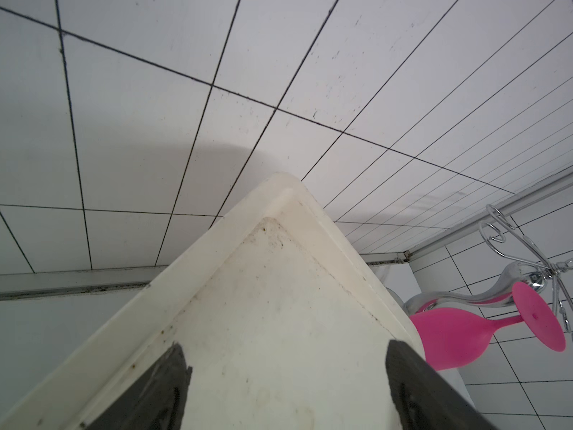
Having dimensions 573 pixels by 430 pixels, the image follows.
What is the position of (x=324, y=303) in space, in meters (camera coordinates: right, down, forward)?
(0.031, 0.067, 0.197)

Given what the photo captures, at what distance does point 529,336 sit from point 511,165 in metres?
0.398

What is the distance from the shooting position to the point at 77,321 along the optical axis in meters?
0.286

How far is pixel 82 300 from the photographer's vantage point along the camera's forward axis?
0.299 meters

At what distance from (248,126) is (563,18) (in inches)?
10.45

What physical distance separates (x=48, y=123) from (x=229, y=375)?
0.192 m

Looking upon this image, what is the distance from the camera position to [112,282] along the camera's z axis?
1.076 ft

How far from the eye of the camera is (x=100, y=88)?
14.9 cm

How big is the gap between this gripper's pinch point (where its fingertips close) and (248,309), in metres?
0.066

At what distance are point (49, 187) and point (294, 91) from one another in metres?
0.218

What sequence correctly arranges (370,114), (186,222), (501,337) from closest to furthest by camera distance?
(370,114)
(186,222)
(501,337)

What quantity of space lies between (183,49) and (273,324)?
6.81 inches

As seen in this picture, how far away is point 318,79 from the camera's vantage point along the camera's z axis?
0.185m

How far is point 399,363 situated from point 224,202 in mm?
235

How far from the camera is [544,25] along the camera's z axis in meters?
0.198

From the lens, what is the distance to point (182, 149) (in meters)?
0.205

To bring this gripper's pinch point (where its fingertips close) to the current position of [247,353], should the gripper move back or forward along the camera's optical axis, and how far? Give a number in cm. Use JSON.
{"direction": "forward", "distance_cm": 5.3}

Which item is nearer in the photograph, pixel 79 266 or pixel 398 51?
pixel 398 51

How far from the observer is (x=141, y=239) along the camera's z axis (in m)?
0.298

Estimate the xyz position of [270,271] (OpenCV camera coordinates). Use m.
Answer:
(-0.012, 0.038, 0.176)

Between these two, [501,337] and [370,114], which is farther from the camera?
[501,337]

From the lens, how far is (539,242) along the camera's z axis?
53.8 centimetres

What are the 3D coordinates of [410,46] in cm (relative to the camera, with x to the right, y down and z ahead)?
(9.3, -11.8, 18.3)

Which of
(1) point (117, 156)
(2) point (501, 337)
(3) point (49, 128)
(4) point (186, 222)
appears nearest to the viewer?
(3) point (49, 128)

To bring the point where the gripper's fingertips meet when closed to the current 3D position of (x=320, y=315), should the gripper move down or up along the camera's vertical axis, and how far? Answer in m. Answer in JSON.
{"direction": "down", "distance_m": 0.023}

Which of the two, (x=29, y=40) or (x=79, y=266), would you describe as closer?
(x=29, y=40)

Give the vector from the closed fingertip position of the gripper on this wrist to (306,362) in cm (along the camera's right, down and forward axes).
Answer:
(1.6, 4.7, 7.5)
